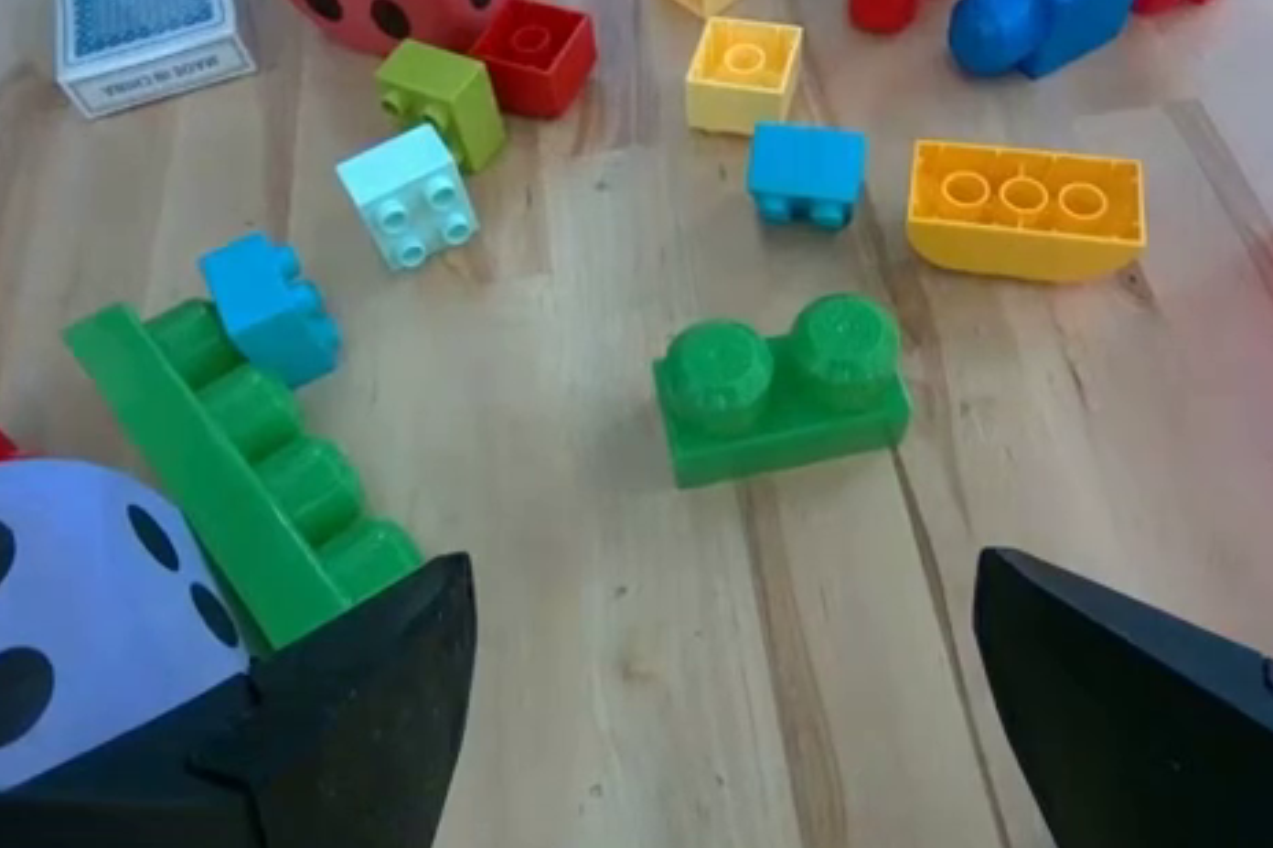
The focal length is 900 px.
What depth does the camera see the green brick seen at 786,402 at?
The green brick seen at 786,402 appears at a camera distance of 226 mm.
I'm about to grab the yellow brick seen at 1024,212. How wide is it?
Edge to edge, the yellow brick seen at 1024,212 spans 37 mm.
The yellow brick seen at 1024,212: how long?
In real life, the yellow brick seen at 1024,212 is about 64 mm long.
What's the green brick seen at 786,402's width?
The green brick seen at 786,402 is approximately 35 mm in width.
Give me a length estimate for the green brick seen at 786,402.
The maximum extent of the green brick seen at 786,402 is roughly 58 mm.
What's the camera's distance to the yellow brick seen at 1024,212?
Relative to the camera, the yellow brick seen at 1024,212 sits at a depth of 250 mm.
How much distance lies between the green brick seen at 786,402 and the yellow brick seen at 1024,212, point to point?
The green brick seen at 786,402 and the yellow brick seen at 1024,212 sit about 93 mm from each other.
